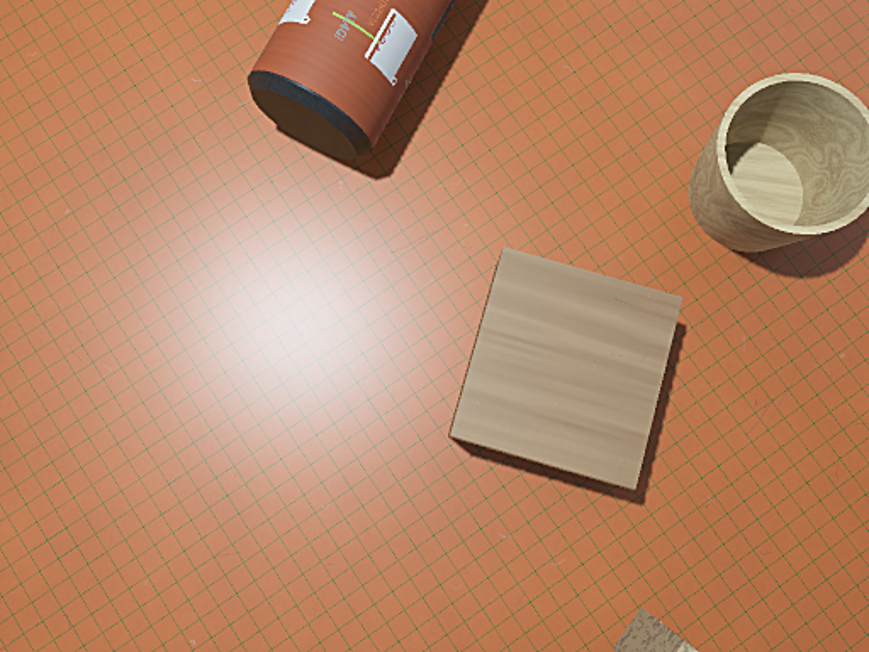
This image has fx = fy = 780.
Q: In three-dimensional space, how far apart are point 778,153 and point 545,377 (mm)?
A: 144
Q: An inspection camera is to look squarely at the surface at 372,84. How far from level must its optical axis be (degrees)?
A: 40
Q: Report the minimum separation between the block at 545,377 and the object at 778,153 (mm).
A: 35
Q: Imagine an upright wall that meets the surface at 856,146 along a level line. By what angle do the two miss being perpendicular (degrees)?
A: 84
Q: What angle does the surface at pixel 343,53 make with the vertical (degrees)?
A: 73
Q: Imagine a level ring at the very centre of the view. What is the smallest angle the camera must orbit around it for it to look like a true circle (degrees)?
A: 8
